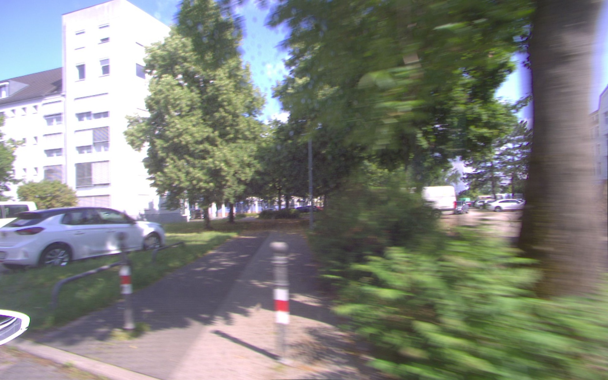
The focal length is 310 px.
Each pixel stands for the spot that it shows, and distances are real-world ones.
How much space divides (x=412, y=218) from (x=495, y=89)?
7.86 ft

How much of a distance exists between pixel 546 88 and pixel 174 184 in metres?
16.4

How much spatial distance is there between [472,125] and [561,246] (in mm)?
12982

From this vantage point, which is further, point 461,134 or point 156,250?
point 461,134

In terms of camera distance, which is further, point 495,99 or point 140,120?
point 140,120

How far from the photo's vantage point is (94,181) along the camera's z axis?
97.9 ft

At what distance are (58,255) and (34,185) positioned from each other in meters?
24.0

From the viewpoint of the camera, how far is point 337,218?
4.53 meters

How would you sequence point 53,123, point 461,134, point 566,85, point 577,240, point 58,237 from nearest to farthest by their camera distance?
1. point 577,240
2. point 566,85
3. point 58,237
4. point 461,134
5. point 53,123

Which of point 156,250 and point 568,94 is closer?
point 568,94

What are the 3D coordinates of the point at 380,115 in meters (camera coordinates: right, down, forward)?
(0.73, -0.75, 2.99)

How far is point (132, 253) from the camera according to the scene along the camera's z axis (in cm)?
801

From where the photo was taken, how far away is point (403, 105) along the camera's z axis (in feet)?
10.4

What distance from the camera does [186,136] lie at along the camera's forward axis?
15.6 m

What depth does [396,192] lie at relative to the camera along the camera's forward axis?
5312 millimetres

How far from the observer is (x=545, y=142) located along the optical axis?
2.29 m

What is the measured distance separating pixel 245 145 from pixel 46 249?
41.5ft

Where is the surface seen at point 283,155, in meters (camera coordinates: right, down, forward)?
(-1.17, -2.15, 17.18)

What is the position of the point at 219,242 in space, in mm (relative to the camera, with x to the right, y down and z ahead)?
(-3102, 1631, 11318)

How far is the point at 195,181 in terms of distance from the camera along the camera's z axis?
1542 centimetres

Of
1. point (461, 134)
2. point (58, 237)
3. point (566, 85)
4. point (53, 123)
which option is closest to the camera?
point (566, 85)

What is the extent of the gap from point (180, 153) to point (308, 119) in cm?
1414

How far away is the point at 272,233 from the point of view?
13.9m
